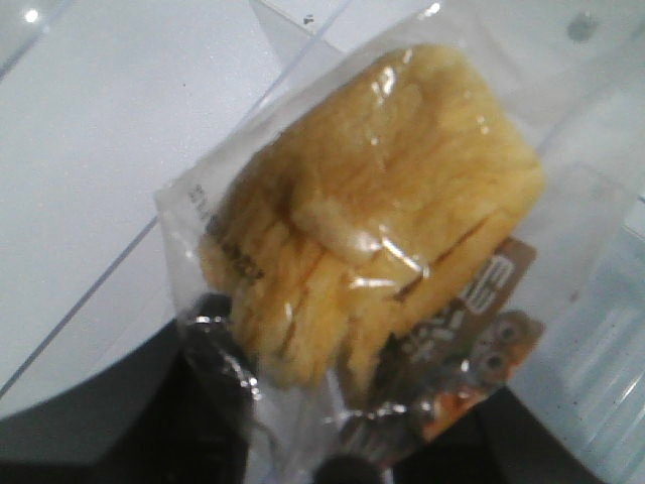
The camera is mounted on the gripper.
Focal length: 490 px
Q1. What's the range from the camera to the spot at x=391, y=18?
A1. Its depth is about 30.6 cm.

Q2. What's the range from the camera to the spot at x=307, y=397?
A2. Roughly 8.0 cm.

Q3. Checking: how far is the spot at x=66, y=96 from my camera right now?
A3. Roughly 34.8 cm from the viewpoint.

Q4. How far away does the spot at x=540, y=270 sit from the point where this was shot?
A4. Around 24.3 cm.

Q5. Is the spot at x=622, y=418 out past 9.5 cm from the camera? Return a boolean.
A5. True

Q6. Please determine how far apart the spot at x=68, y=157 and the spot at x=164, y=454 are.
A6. About 29.8 cm.

